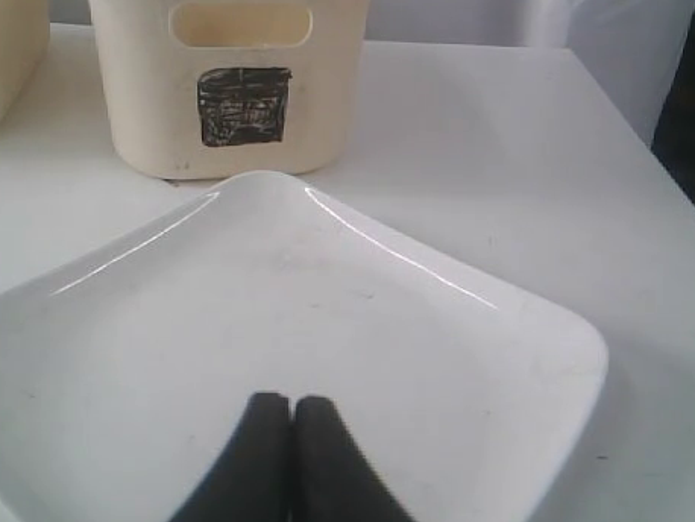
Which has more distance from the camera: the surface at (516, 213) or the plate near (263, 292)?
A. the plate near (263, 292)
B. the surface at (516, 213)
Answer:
B
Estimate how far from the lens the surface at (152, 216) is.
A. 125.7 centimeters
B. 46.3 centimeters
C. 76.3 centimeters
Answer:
B
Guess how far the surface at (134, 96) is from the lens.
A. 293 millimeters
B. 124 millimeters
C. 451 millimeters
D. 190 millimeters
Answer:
C
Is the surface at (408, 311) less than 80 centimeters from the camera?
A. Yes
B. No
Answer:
A
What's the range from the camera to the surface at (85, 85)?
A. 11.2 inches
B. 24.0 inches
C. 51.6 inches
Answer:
B
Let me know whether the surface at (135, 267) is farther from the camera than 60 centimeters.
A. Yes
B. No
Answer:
B
